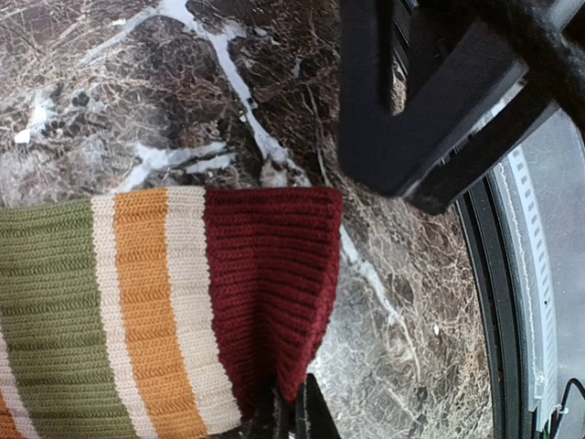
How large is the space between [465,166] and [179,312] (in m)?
0.09

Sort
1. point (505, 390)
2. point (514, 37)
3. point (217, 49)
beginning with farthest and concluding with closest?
point (505, 390) → point (217, 49) → point (514, 37)

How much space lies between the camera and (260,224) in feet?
0.29

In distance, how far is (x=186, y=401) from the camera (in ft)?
0.25

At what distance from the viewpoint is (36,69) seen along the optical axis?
0.07 meters

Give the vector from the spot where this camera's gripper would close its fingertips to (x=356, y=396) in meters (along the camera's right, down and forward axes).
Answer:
(0.026, 0.016, 0.017)

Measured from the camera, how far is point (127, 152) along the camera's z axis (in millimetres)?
88

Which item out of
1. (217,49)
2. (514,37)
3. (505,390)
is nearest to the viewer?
(514,37)

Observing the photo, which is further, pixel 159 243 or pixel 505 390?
pixel 505 390

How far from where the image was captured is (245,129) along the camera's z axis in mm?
106

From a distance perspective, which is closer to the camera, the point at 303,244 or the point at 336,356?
the point at 303,244

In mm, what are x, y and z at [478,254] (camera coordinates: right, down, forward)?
(111, 20, 156)

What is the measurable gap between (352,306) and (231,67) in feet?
0.33

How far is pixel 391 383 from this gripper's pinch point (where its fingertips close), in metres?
0.05

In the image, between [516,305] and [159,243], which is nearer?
[159,243]

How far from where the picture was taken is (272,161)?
10.8cm

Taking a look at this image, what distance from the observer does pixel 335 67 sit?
0.422 feet

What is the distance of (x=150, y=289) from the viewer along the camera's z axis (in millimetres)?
79

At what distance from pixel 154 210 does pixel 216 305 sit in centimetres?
3.2

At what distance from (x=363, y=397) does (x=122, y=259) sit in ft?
0.34

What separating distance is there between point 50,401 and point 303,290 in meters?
0.08

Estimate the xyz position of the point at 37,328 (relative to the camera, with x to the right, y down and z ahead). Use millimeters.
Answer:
(-67, 29, 63)

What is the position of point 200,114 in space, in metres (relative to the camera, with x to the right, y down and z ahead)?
(-0.029, -0.036, 0.099)

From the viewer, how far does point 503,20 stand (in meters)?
0.04

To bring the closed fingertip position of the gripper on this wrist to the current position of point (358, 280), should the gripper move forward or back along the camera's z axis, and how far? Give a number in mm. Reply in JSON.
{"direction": "forward", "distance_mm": 24}

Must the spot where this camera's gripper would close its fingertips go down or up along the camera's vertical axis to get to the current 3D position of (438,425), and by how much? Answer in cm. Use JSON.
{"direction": "down", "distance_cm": 5.5}

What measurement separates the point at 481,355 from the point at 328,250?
0.15m
